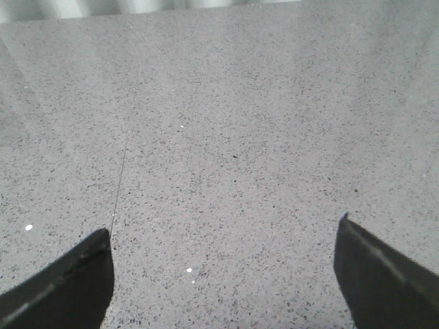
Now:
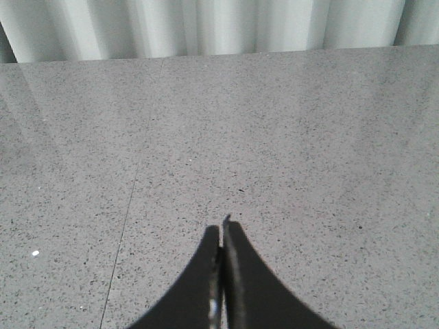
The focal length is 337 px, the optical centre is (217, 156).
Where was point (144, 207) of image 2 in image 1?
[136, 177]
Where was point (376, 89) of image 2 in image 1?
[374, 43]
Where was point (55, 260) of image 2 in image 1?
[50, 233]
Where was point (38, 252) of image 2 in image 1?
[31, 226]
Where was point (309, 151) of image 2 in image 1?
[304, 113]
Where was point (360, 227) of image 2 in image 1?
[355, 190]
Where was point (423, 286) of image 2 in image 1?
[417, 248]
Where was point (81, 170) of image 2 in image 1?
[69, 140]
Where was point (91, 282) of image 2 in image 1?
hidden
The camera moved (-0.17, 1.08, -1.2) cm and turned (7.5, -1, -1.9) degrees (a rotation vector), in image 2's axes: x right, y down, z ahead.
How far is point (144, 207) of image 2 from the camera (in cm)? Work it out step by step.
In image 1: (136, 177)
Lens distortion: small
Corrected for the turn = (136, 177) rotated by (-7.5, 1, 1.9) degrees = (140, 219)
Disparity in y = 219 - 207 = 12 px
Pixels from centre = 219 - 156 = 63 px
Depth = (focal length * move down - pixels from centre * move ahead) / disparity = (337 * 1.08 - 63 * (-1.2)) / 12 = (363.96 - (-75.6)) / 12 = 439.56 / 12 = 36.6 cm
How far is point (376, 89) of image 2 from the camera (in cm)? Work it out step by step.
In image 1: (374, 43)
Lens distortion: small
Corrected for the turn = (374, 43) rotated by (-7.5, 1, 1.9) degrees = (379, 95)
Disparity in y = 95 - 89 = 6 px, too small to triangulate
Estimated depth ~ 53.3 cm
